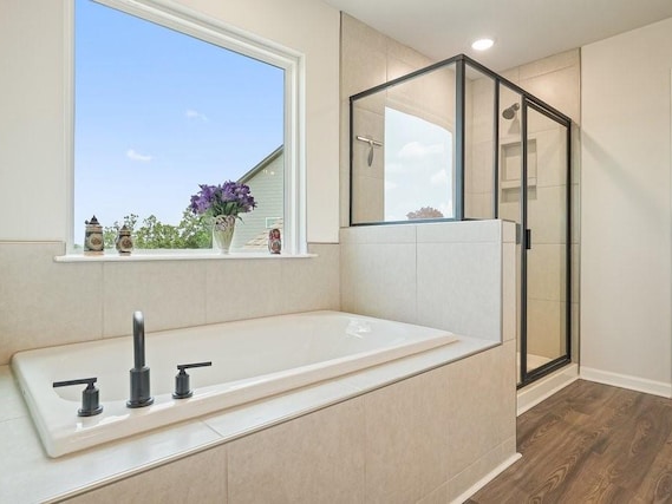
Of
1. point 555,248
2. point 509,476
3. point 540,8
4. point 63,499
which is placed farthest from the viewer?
point 555,248

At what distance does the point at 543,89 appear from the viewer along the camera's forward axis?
319 centimetres

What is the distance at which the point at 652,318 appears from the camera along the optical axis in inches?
105

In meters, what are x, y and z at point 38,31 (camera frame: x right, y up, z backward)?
(-1.19, 0.88, -1.61)

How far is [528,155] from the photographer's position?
106 inches

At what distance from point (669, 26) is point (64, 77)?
139 inches

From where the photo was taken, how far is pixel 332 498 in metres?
1.12

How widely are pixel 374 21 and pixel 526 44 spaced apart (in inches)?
46.7

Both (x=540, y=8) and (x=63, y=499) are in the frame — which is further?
(x=540, y=8)

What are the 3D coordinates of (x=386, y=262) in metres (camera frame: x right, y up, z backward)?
(0.30, -0.06, -2.36)

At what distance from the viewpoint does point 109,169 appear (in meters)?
1.92

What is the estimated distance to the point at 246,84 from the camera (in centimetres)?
239

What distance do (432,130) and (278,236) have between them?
1099mm

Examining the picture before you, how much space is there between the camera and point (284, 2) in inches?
91.7

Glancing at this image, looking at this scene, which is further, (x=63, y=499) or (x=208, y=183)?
(x=208, y=183)

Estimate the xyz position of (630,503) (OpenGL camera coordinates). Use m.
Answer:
(1.13, -0.97, -1.52)

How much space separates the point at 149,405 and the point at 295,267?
145 cm

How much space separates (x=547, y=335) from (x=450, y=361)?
177cm

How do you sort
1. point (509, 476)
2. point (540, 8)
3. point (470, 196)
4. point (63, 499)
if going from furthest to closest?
point (540, 8)
point (470, 196)
point (509, 476)
point (63, 499)

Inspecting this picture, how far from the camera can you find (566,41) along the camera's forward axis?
115 inches

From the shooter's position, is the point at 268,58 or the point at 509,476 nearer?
the point at 509,476

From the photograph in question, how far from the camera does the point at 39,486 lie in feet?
2.48

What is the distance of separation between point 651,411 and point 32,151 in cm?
345
